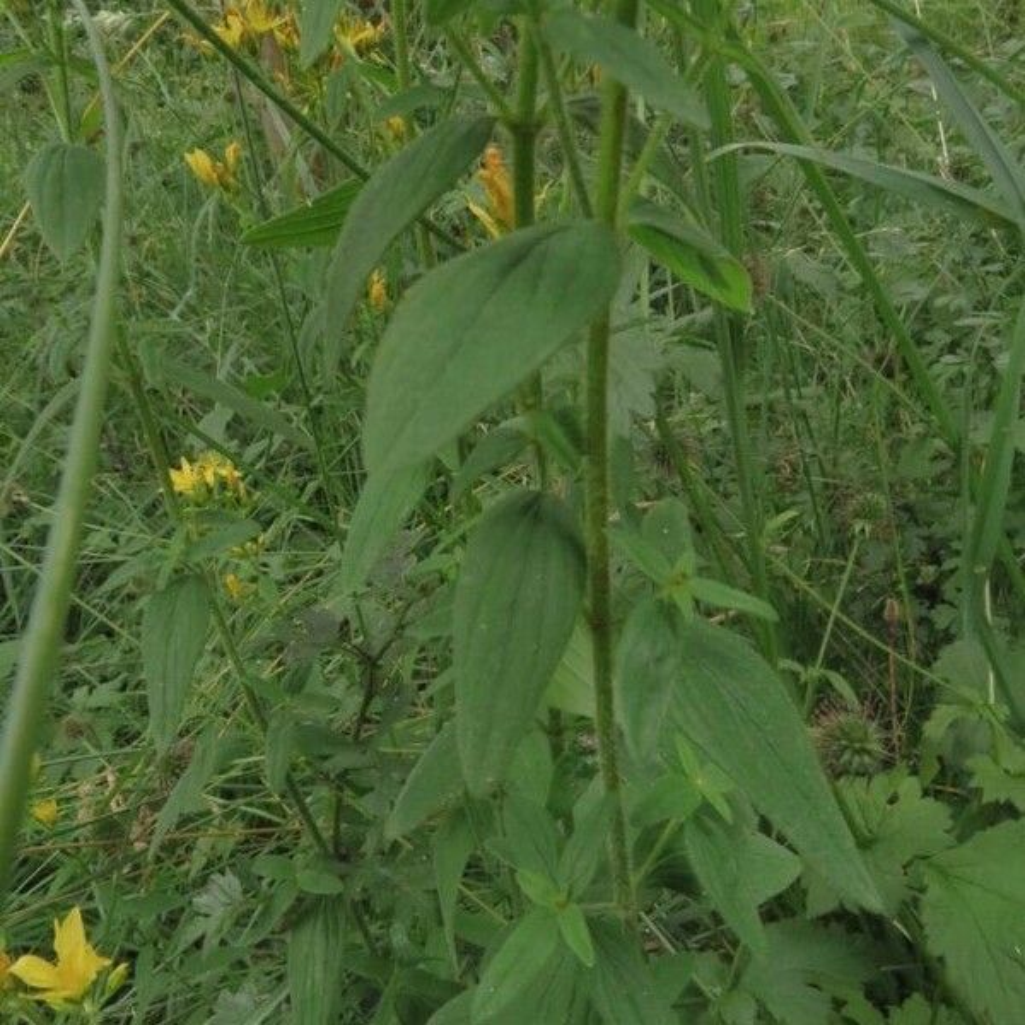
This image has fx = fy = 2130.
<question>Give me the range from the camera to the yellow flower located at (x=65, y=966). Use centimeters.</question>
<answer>Approx. 43.0 centimeters</answer>
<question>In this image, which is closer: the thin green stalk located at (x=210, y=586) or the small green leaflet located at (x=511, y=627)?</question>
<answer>The small green leaflet</answer>
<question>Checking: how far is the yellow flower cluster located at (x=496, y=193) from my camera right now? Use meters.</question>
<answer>Approx. 0.376 meters</answer>
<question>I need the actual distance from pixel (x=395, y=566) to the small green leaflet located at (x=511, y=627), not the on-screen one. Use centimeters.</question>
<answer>Approx. 15.7 centimeters</answer>
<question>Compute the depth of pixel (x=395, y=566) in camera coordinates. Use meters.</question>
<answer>Approx. 0.461 meters</answer>
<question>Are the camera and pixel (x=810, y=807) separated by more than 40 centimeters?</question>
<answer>No</answer>
